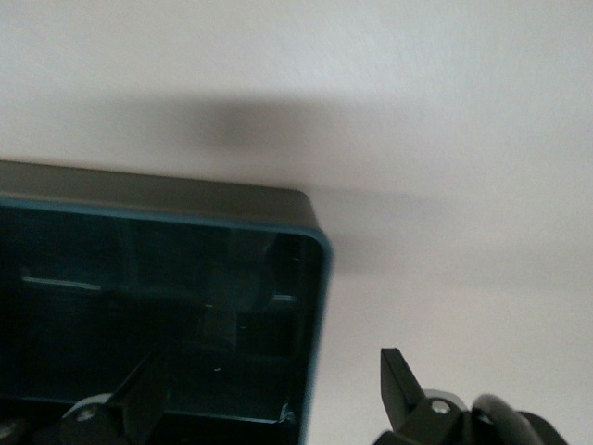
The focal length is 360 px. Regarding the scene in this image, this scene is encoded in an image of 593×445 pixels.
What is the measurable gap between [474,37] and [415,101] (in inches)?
1.98

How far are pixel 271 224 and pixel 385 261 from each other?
12.9 cm

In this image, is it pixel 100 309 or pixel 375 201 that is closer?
pixel 375 201

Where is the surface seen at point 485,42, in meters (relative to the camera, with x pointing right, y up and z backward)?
(0.117, 0.113, -0.222)

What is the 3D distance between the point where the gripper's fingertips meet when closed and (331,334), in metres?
0.143

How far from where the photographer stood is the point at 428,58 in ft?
0.740

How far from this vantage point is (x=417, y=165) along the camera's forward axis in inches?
9.79

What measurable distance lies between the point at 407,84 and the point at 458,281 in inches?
6.01

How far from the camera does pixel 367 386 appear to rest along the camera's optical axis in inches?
12.40

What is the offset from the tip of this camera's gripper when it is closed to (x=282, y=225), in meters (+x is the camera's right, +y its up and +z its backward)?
(0.003, 0.059, -0.014)

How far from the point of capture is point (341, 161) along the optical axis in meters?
0.249

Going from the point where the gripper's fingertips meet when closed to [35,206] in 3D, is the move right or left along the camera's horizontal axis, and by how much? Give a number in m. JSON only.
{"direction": "left", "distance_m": 0.117}

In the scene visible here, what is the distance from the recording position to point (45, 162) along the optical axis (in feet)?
0.835

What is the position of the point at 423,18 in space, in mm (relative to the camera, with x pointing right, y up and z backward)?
(77, 126, -218)

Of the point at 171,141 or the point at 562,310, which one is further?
the point at 562,310

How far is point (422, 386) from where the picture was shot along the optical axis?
0.314m

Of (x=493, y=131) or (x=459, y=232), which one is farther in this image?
(x=459, y=232)

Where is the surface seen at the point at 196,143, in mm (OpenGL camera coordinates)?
(-71, 56, -248)

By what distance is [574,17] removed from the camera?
216mm

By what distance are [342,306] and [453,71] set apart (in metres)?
0.186

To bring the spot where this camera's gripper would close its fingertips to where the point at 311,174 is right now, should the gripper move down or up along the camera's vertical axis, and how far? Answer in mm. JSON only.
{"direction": "up", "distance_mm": 94}

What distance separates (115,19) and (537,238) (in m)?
0.327

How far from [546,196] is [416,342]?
149 millimetres

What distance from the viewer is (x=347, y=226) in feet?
0.870

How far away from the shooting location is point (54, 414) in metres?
0.288
